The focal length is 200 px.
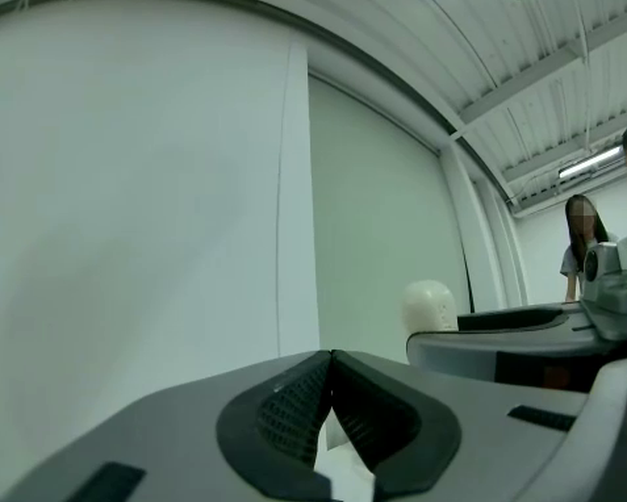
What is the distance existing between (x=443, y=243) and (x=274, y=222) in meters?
1.408

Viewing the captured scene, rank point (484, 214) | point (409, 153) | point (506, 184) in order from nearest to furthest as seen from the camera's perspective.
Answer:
point (409, 153), point (484, 214), point (506, 184)

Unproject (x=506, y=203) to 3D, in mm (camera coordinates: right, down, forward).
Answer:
(4142, -1091, 3122)

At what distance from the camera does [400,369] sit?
0.236 ft

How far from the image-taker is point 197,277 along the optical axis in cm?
35.3

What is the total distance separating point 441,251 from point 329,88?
1.414m

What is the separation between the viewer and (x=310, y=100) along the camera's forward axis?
1.013 meters

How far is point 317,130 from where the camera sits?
0.957 meters

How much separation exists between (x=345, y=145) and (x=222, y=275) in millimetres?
985

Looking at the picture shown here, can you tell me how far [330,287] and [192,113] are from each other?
70.7 centimetres

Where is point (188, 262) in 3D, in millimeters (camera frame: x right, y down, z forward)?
(-240, 20, 353)

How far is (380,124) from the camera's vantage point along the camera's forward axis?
134.7 cm

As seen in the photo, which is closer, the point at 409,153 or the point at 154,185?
the point at 154,185

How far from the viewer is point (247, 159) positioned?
47.6cm

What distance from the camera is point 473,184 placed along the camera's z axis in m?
2.389

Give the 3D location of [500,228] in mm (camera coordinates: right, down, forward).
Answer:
(2566, -344, 2074)

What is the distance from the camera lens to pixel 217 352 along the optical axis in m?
0.330

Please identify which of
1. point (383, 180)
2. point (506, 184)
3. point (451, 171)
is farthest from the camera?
point (506, 184)

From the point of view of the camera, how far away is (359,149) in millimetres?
1093

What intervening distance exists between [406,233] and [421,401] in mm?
1183

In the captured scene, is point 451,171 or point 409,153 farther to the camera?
point 451,171

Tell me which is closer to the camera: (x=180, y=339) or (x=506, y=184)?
(x=180, y=339)

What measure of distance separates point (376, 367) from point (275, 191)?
0.476 m
